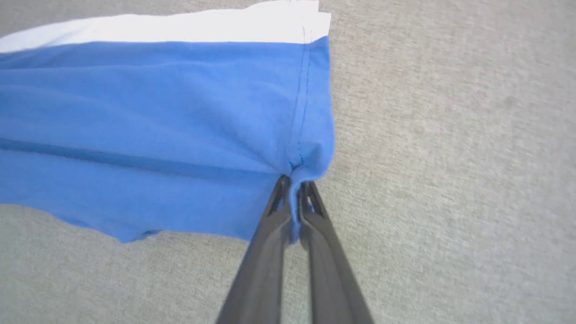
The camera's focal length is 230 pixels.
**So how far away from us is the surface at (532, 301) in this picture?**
0.128m

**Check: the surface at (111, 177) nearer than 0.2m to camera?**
yes

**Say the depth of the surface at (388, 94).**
0.153m

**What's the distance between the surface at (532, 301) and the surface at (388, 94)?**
0.152m

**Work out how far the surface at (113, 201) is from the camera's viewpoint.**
0.136m

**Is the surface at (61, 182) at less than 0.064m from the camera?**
no

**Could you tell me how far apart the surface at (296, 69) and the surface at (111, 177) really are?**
0.136m

